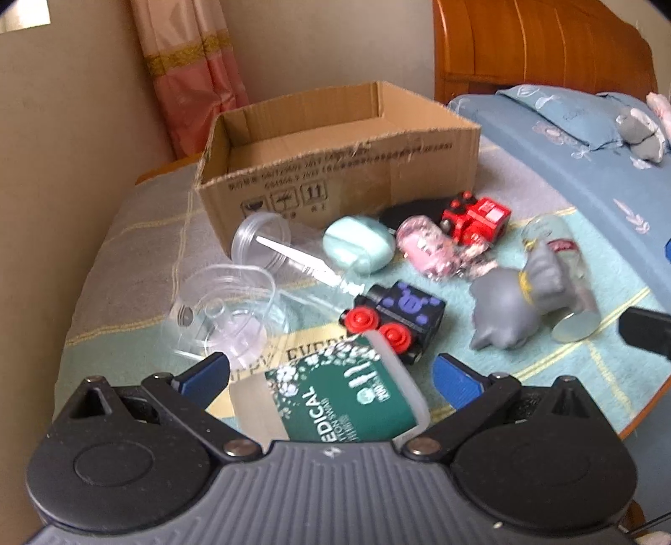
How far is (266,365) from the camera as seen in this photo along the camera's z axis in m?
0.196

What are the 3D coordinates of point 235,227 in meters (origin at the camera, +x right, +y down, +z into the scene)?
(-0.077, -0.043, 0.243)

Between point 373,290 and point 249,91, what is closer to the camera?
point 373,290

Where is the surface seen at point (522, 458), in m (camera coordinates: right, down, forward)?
(0.040, 0.037, 0.049)

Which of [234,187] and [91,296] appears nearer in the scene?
[234,187]

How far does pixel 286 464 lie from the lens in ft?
0.176

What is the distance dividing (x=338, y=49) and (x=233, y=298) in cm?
105.7

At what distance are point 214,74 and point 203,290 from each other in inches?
26.49

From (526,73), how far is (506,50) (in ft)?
0.430

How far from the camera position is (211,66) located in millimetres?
600

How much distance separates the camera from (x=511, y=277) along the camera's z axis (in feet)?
0.544

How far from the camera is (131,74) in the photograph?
1.644 ft

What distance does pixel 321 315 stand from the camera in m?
0.219

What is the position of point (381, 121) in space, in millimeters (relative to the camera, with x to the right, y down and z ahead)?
(75, -242, 428)

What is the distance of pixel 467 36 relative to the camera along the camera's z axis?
736 mm

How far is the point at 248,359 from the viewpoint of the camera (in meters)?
0.201

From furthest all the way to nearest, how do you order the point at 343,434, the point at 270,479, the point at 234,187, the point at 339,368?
the point at 234,187 > the point at 339,368 > the point at 343,434 > the point at 270,479

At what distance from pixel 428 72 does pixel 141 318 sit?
1256 mm

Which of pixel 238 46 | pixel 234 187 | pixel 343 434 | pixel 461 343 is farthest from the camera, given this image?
pixel 238 46

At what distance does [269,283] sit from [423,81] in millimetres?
1176

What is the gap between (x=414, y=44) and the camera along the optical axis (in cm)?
89.5

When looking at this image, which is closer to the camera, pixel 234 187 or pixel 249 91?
pixel 234 187

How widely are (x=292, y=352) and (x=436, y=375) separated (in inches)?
3.95
